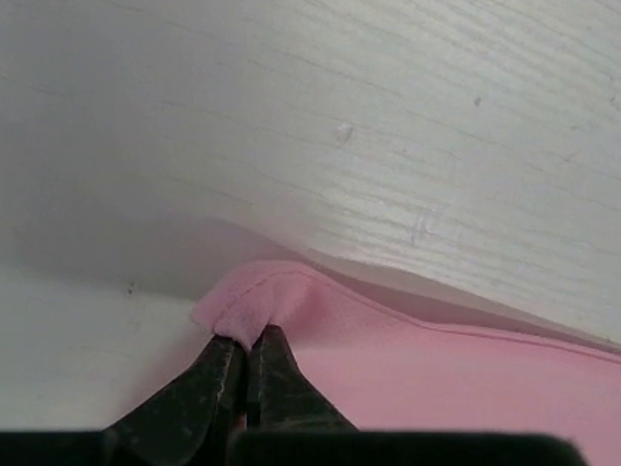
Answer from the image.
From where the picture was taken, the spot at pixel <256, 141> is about 13.8 centimeters away.
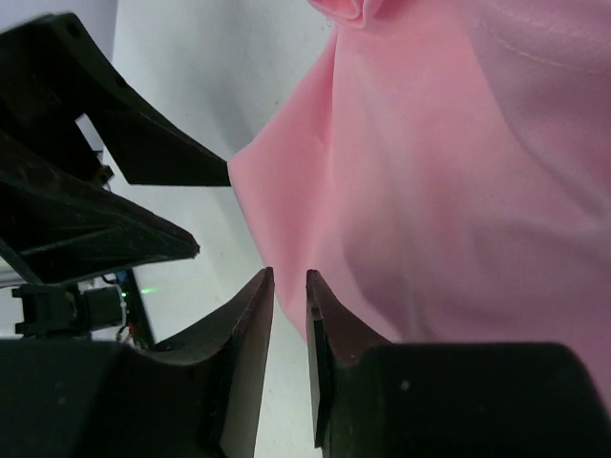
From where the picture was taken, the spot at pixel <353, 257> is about 17.1 centimeters away.
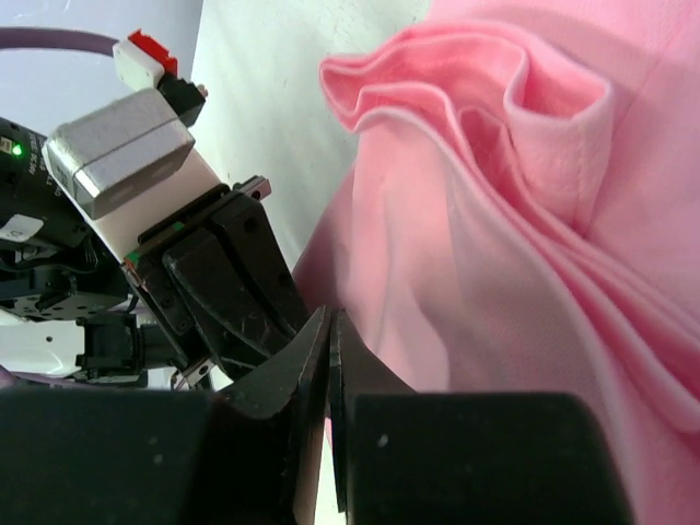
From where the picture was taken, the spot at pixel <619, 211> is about 11.8 centimeters away.
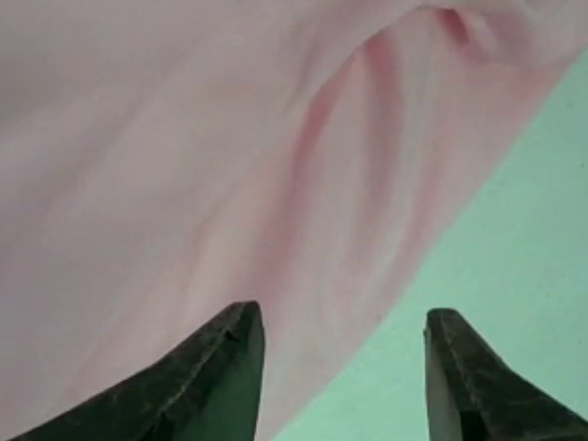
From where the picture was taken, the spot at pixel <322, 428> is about 30.5 centimeters away.
